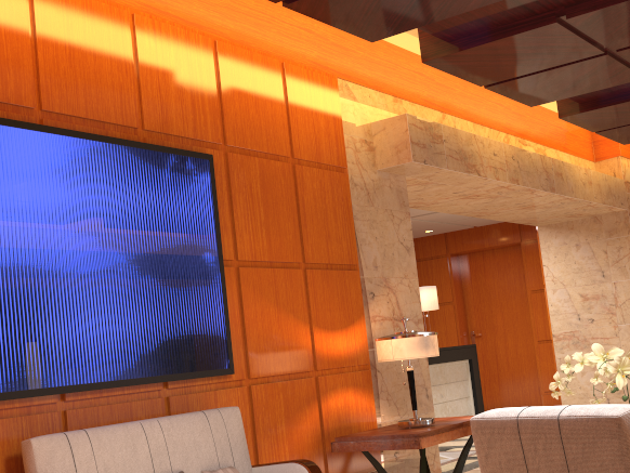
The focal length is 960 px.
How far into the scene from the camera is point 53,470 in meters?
4.59

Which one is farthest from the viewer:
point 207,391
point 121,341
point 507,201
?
point 507,201

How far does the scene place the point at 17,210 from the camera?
4951mm

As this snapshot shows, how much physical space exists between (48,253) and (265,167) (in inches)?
87.5

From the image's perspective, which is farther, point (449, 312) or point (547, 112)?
point (449, 312)

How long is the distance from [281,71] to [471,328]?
9803 millimetres

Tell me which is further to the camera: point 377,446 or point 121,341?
point 377,446

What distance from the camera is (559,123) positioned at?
12.5 metres

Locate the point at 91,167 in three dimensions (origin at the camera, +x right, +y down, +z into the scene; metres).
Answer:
(-1.27, -0.39, 5.43)

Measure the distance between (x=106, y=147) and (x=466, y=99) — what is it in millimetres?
5465

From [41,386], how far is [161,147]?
1756 millimetres

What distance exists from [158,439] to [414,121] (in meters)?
4.12

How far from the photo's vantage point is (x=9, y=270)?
484 centimetres

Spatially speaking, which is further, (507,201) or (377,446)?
(507,201)

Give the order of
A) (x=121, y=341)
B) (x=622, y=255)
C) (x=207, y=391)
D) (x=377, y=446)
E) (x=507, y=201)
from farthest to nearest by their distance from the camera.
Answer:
(x=622, y=255), (x=507, y=201), (x=377, y=446), (x=207, y=391), (x=121, y=341)

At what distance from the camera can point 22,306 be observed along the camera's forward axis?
4870 millimetres

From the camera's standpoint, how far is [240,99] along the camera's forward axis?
6813 mm

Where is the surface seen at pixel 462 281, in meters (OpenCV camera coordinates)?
(2.52, 0.78, 16.42)

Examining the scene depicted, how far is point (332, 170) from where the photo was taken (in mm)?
7719

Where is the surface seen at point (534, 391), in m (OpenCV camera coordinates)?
(3.55, 2.51, 15.61)

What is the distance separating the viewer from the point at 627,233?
13.2m

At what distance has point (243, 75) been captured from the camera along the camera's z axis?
688cm

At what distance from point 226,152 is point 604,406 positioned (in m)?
4.41
